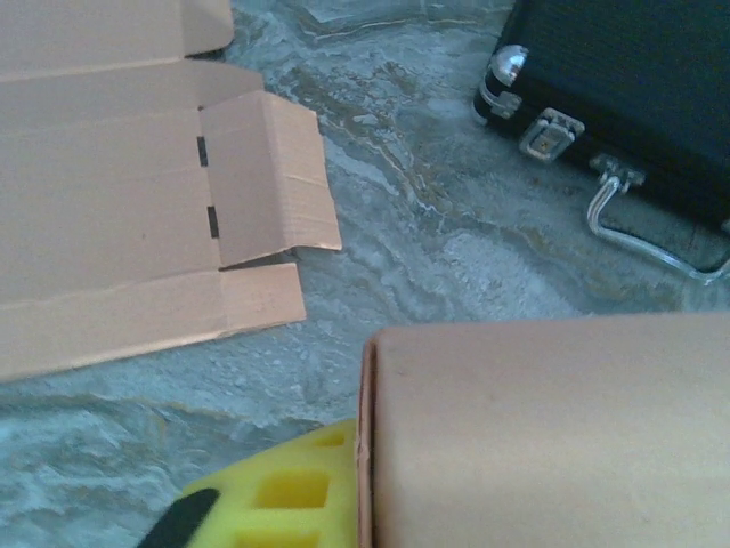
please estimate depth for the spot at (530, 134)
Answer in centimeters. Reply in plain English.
About 28.1 centimetres from the camera.

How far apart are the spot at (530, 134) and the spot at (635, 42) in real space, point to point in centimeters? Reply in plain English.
7.7 centimetres or so.

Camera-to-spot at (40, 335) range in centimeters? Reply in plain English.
It's about 23.6 centimetres away.

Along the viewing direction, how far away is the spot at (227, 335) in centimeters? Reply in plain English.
It's about 25.0 centimetres away.

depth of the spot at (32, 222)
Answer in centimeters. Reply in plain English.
Somewhere near 24.6 centimetres.

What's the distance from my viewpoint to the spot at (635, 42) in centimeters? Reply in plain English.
Roughly 26.2 centimetres from the viewpoint.

